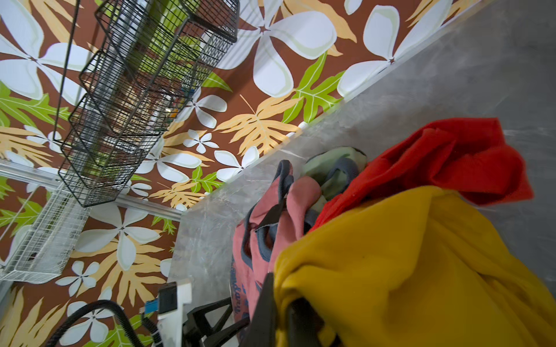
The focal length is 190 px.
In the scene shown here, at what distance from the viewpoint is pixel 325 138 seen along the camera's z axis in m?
0.446

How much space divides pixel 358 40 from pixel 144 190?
2.821 feet

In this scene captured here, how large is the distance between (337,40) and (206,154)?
46.4cm

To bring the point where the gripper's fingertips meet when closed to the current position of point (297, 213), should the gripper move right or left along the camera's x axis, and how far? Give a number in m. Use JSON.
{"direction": "right", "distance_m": 0.023}

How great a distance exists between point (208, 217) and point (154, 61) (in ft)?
1.579

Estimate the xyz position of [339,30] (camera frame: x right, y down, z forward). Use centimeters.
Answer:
(11.6, -25.0, 36.5)

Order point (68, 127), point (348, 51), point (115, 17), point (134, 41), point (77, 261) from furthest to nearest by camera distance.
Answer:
point (77, 261) → point (68, 127) → point (348, 51) → point (134, 41) → point (115, 17)

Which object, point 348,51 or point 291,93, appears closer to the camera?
point 348,51

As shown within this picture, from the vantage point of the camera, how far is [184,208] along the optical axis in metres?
0.924

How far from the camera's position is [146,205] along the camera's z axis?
847mm

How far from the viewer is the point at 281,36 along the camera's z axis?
14.47 inches

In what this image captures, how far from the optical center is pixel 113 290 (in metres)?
0.684

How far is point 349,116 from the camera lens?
423 millimetres

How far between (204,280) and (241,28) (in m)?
0.610

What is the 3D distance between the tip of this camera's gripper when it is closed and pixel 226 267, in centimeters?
49.4

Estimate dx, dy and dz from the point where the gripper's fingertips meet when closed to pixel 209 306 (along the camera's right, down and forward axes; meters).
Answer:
(-0.127, 0.183, 0.269)

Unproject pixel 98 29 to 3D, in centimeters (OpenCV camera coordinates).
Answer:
(-31.4, -23.6, 34.1)

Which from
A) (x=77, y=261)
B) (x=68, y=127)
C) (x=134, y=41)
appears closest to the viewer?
(x=134, y=41)

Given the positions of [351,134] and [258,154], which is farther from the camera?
[258,154]

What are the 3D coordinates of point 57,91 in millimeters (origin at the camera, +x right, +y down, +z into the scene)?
(-482, -168, 427)

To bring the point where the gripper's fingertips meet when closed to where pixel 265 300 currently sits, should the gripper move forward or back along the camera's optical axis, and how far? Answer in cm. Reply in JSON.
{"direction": "back", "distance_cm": 2.1}

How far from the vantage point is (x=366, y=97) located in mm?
410

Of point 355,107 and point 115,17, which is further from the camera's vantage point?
point 355,107

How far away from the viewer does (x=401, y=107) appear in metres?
0.348

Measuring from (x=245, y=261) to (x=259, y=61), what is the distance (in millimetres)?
360

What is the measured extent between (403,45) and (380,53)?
0.144 feet

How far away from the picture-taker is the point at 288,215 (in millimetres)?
227
